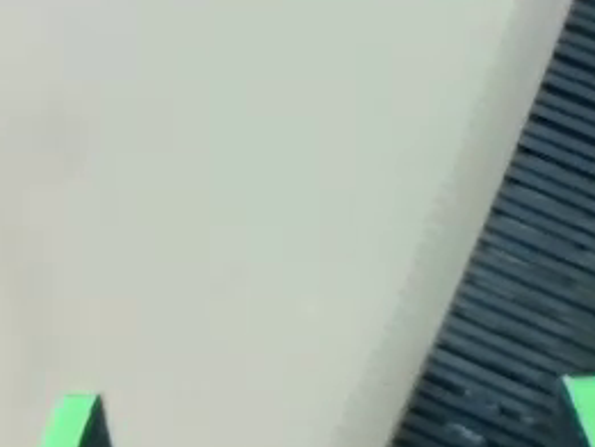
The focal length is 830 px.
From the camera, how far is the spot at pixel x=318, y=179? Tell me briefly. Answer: About 397 millimetres.
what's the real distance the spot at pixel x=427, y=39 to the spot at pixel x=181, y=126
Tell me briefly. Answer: roughly 132 millimetres
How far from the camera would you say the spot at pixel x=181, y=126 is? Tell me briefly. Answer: Roughly 416 millimetres from the viewpoint.
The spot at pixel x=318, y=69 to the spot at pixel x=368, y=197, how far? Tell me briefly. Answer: Roughly 69 millimetres.
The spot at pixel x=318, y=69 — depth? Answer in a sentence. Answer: The camera is 403 millimetres from the spot at pixel x=318, y=69.
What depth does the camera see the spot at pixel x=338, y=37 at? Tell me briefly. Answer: Close to 403 millimetres.
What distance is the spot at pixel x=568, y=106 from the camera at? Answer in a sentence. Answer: That's 354 millimetres.
